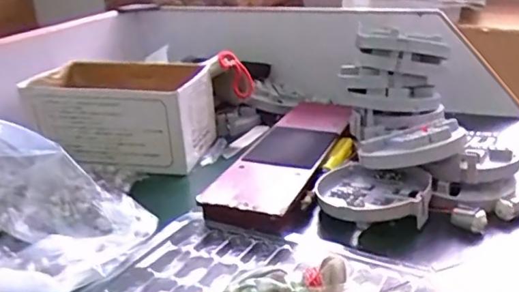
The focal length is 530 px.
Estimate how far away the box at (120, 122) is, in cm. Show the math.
Endpoints: (27, 120), (214, 113)
Actual size: about 22.3 cm
Size in pixels = sqrt((214 - 27)^2 + (120 - 113)^2) = 187 px
Depth = focal length * actual size / size in pixels = 530 * 22.3 / 187 = 63.2 cm
